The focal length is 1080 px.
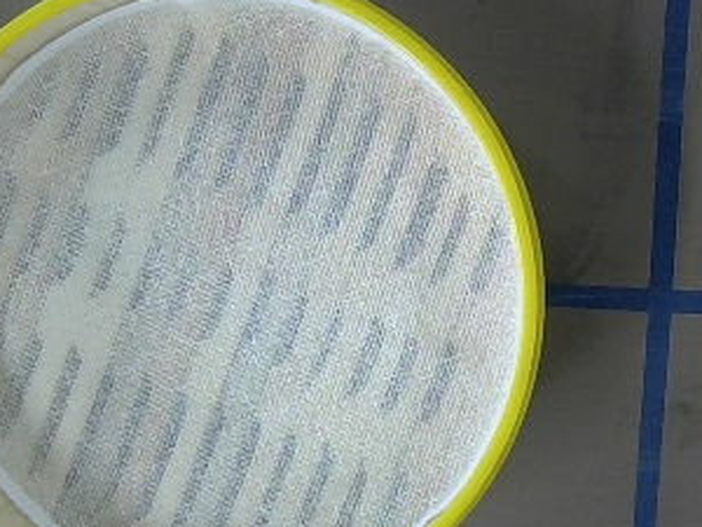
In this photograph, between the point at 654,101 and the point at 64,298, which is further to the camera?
the point at 654,101

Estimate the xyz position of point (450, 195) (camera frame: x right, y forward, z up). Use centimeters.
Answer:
(3.4, 37.5, 2.4)

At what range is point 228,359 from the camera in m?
0.394

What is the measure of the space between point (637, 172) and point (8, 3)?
0.278 metres

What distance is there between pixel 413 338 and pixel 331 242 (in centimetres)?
4.4

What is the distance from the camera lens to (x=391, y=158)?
1.240 feet

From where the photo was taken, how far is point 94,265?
1.314ft

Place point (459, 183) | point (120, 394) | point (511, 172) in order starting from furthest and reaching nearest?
point (120, 394)
point (459, 183)
point (511, 172)

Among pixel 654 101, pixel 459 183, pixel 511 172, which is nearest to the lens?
pixel 511 172

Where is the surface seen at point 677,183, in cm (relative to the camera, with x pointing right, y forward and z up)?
(13.8, 44.7, 3.4)

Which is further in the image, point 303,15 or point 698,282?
point 698,282

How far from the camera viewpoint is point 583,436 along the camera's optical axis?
462 millimetres

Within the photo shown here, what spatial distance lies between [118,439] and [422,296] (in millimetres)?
122

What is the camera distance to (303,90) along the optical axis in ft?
1.248

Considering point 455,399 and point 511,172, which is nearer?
point 511,172

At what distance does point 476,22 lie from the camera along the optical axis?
455 mm

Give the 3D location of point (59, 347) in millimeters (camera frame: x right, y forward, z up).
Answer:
(-104, 405, -31)

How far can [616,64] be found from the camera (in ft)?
1.467

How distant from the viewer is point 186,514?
39.9cm

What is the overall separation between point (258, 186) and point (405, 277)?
0.061 meters

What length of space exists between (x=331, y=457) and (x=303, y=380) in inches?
1.16

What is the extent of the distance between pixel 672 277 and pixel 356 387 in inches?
6.07

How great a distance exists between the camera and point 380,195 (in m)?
0.380
